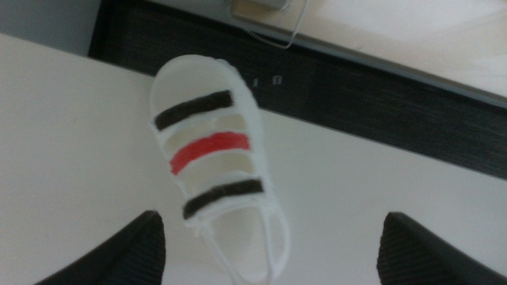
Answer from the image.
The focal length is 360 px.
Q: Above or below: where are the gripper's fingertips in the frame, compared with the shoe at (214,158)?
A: below
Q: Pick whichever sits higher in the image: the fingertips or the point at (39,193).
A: the point at (39,193)
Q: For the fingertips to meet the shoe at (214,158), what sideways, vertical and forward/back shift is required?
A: 2.5 cm left, 0.4 cm up and 6.0 cm forward
